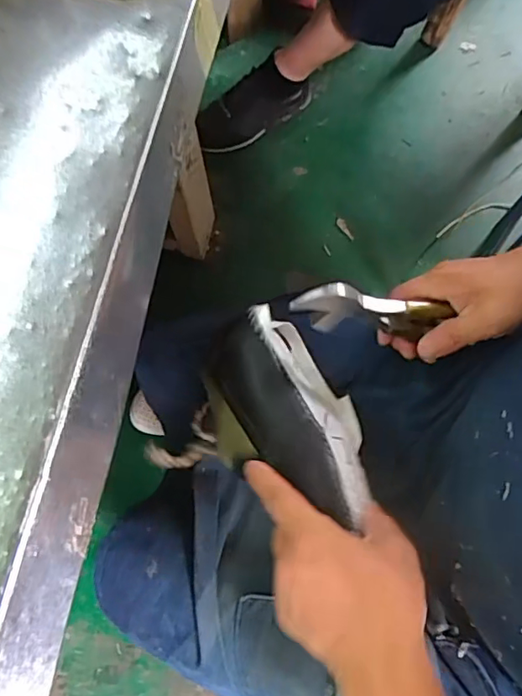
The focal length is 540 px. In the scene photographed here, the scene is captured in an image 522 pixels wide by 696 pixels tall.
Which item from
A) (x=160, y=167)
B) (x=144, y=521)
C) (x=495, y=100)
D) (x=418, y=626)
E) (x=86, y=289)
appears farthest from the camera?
(x=495, y=100)

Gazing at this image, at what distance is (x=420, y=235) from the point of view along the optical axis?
112.1cm

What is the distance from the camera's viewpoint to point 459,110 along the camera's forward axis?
46.76 inches

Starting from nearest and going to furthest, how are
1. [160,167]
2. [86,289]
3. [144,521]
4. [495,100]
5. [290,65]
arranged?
[86,289], [160,167], [144,521], [290,65], [495,100]

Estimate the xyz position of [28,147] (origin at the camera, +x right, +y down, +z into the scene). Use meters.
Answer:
(-0.151, -0.129, 0.371)

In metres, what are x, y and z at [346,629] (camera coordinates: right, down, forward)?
(0.048, 0.157, 0.283)

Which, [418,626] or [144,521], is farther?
[144,521]

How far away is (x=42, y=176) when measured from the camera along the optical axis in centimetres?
36.7

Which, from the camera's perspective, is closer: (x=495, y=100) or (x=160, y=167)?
(x=160, y=167)

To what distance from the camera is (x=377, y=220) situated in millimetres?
1126

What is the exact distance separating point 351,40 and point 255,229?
14.04 inches

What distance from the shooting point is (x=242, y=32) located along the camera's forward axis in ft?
3.965

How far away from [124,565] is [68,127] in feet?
1.151

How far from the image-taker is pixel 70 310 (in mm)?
339

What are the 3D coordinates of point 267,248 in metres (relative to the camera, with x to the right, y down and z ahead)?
(0.014, -0.192, 1.092)

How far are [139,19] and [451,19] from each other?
41.07 inches

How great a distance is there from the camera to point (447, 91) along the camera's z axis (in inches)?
47.11

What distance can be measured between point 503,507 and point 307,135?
1005 mm

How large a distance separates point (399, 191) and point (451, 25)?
1.266ft

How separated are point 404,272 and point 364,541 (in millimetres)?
858

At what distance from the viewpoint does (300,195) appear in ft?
3.708

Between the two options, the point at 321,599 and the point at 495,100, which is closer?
the point at 321,599

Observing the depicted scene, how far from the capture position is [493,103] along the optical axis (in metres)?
1.194
